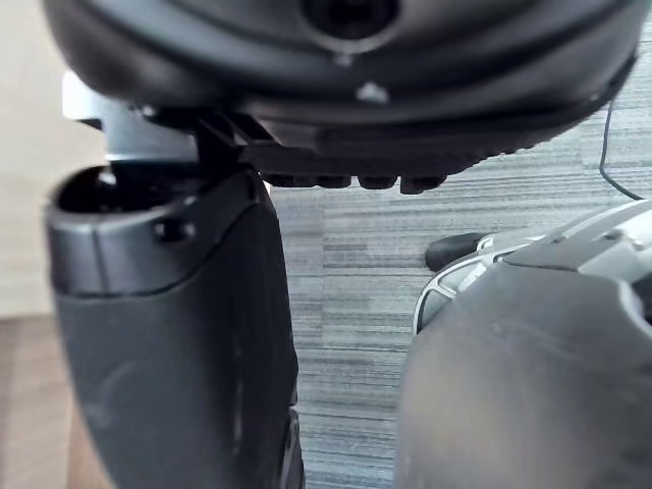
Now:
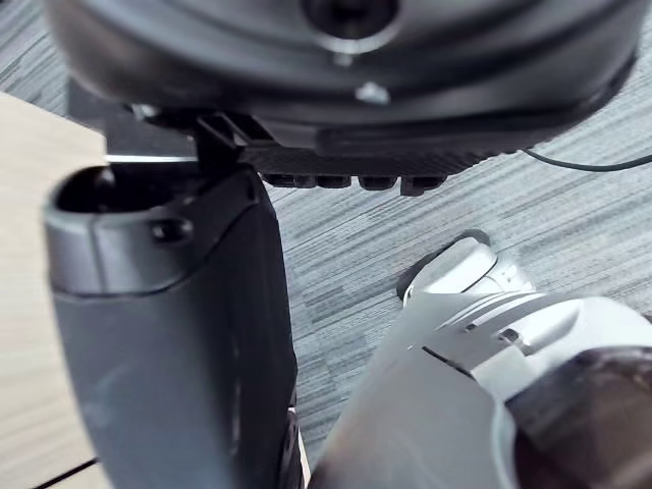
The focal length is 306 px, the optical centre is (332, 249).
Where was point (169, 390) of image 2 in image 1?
moved
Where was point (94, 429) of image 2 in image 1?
on the gripper
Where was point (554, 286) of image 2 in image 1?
hidden
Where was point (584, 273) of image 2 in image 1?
hidden
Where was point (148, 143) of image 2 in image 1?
moved
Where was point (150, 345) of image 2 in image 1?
moved
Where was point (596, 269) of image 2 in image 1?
hidden
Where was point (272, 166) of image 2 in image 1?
on the gripper
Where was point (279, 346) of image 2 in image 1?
on the gripper
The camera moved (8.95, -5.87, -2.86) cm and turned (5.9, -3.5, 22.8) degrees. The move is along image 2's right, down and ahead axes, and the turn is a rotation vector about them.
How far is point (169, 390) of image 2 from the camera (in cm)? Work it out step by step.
Same point in image 1: it moved, so can't triangulate
Estimated depth ≈ 4.7 cm
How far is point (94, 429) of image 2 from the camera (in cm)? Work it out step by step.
Same point in image 1: it moves with the camera, so can't triangulate
Estimated depth ≈ 4.9 cm
